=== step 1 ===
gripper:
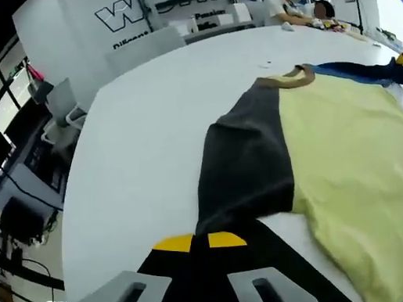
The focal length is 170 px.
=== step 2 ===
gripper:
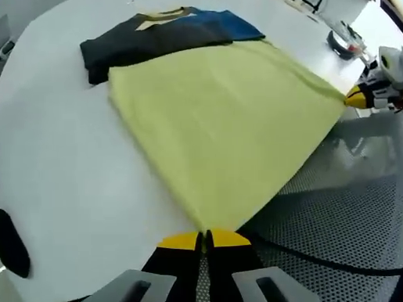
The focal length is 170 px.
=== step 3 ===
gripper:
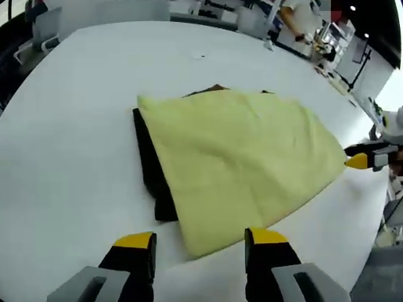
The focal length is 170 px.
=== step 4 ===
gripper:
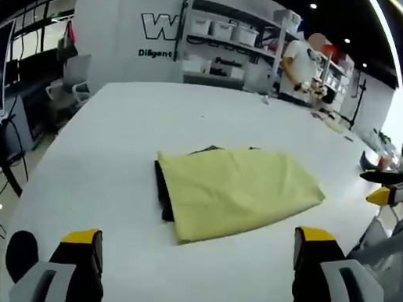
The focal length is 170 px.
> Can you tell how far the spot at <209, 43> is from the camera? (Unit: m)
2.379 metres
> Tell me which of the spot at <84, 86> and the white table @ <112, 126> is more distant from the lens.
the spot at <84, 86>
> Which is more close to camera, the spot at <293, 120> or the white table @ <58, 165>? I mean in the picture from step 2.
the white table @ <58, 165>
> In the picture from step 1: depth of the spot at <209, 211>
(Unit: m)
0.122 metres
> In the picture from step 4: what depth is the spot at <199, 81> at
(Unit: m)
2.466 metres
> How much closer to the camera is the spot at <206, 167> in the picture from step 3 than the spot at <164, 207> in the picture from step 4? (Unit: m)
0.083 metres
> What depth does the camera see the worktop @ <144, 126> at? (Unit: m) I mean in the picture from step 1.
0.265 metres
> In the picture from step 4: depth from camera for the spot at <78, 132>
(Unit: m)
0.385 metres
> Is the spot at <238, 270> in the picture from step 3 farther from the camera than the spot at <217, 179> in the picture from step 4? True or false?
false
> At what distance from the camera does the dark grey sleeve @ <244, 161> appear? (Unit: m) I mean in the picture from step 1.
0.146 metres
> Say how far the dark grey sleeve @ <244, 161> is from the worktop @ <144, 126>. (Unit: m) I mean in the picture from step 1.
0.186 metres
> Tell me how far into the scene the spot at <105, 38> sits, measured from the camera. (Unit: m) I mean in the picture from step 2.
0.219 metres
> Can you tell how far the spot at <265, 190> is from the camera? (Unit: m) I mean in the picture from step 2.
0.152 metres
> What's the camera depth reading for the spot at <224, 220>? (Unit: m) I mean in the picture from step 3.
0.140 metres
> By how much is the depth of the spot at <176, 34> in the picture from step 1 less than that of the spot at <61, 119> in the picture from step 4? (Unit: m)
0.731 metres
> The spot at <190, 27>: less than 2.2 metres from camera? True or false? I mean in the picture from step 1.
true
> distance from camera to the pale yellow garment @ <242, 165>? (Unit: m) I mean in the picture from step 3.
0.186 metres
